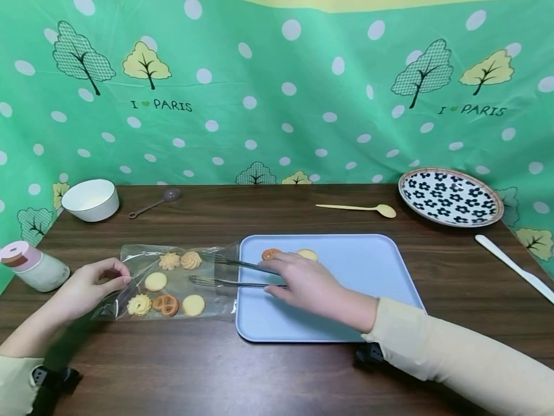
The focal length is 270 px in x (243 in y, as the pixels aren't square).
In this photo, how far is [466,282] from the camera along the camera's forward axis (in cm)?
51.4

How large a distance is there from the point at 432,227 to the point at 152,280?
582 mm

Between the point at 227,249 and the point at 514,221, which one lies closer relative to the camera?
the point at 227,249

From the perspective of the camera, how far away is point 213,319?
0.441 meters

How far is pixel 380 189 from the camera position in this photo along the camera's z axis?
0.696 meters

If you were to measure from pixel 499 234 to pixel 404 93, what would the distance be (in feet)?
1.238

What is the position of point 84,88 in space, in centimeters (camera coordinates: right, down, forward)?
(-35.4, -24.5, 46.8)

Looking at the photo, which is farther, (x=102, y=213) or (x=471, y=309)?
(x=102, y=213)

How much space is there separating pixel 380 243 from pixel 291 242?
6.85 inches

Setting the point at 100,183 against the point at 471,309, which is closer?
the point at 471,309

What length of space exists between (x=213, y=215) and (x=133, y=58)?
356 mm

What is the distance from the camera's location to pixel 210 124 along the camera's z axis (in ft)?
1.768

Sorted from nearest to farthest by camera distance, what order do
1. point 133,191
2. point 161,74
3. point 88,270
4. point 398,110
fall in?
point 88,270, point 161,74, point 398,110, point 133,191

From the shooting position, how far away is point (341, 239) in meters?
0.561

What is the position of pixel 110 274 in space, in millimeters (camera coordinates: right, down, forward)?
(-296, 132, 455)

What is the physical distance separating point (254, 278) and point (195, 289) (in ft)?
0.358

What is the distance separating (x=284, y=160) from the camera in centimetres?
63.8

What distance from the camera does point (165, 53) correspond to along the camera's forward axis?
0.425 meters

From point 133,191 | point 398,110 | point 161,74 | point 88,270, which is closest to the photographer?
point 88,270

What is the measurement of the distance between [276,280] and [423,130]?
470 millimetres

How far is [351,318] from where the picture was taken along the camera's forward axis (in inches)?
13.64

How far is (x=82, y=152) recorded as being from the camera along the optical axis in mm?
591

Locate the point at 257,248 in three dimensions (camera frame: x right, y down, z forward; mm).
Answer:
(-40, 90, 533)
